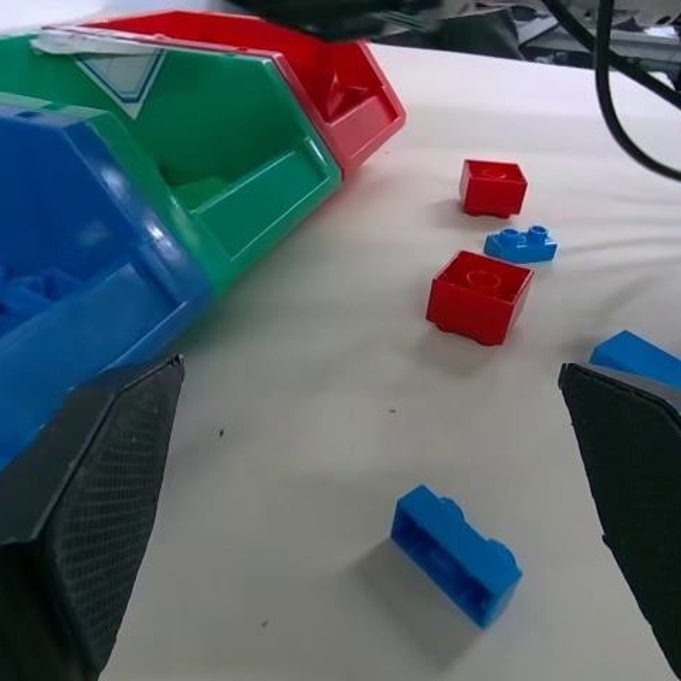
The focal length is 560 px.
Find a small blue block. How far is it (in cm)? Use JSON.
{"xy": [626, 353], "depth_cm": 19.6}
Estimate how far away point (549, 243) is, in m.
0.274
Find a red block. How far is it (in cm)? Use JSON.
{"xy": [478, 294], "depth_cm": 21.1}
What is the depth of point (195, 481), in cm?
15.9
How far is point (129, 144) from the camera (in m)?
0.179
